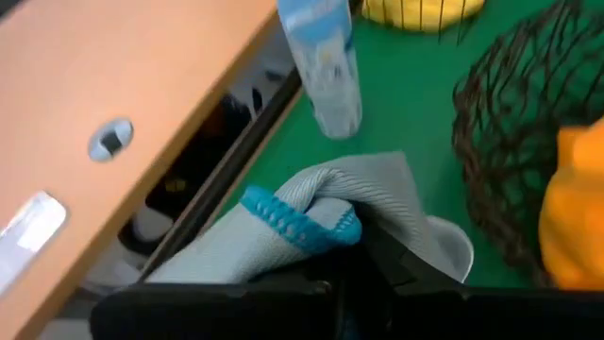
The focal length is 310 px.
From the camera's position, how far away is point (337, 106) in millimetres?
327

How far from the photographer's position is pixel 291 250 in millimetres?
66

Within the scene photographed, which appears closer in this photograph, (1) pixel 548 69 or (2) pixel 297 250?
(2) pixel 297 250

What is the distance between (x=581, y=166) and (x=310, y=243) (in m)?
0.231

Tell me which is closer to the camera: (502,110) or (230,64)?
(502,110)

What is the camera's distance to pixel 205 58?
492mm

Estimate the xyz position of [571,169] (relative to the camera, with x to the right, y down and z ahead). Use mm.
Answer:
(186, -2, 211)

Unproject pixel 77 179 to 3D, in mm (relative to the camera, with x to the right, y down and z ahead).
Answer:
(-316, 10, 421)

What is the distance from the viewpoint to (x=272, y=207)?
6.7cm

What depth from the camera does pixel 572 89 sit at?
1.055ft

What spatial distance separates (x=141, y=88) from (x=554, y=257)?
560 mm

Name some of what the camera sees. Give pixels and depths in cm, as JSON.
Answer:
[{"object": "blue-capped bottle", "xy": [322, 65], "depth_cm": 27.6}]

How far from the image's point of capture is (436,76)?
0.390 m

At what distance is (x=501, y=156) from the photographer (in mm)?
307

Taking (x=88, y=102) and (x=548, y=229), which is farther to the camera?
(x=88, y=102)

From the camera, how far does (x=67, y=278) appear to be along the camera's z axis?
35.6 cm

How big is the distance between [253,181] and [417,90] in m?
0.238

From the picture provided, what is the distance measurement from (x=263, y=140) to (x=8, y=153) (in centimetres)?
43.3
